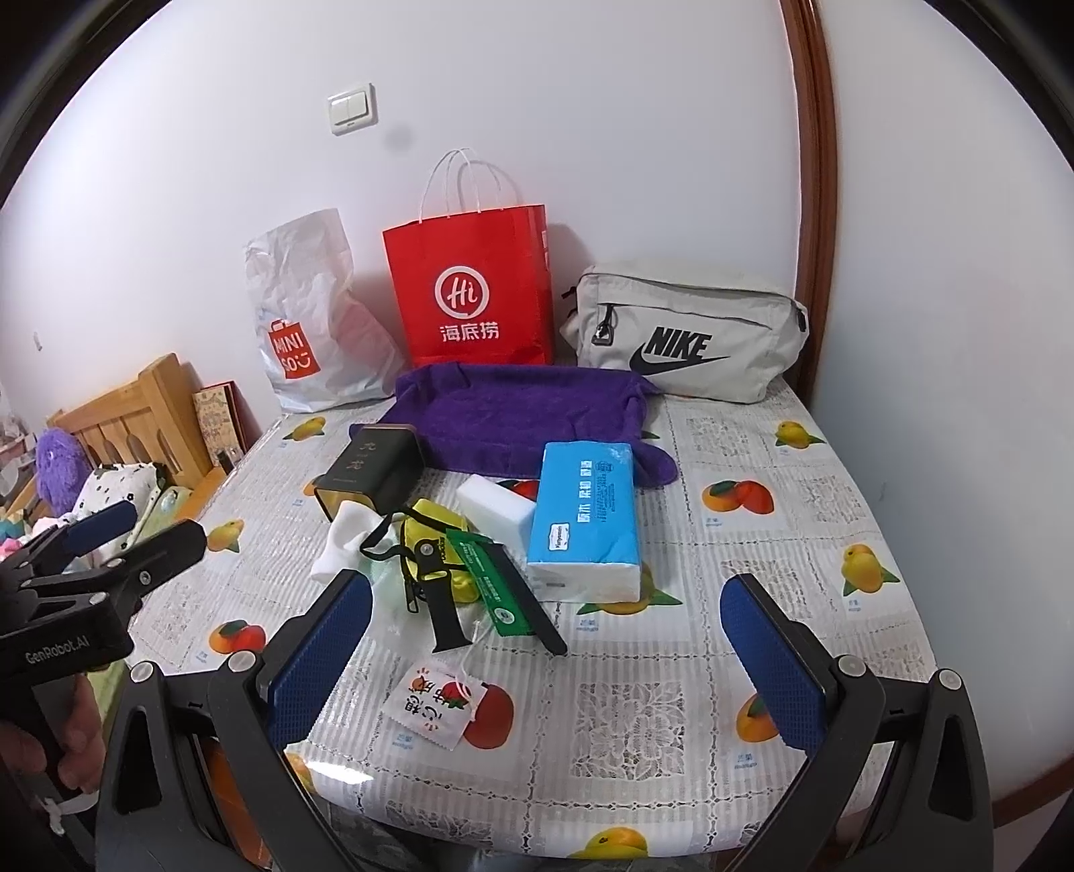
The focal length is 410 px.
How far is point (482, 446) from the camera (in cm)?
46.4
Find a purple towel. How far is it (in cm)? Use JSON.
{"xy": [478, 419], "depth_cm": 57.3}
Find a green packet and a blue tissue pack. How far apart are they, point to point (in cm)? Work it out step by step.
Green packet: pixel (505, 613), depth ≈ 30.4 cm
Blue tissue pack: pixel (583, 540), depth ≈ 31.7 cm
Gap in the image plane ≈ 8.3 cm
Depth gap = 31.7 − 30.4 = 1.3 cm
Total distance = √(gap in the image plane² + depth gap²) = √(8.3² + 1.3²) = 8.4 cm
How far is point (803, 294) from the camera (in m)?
0.628
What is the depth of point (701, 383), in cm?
56.6
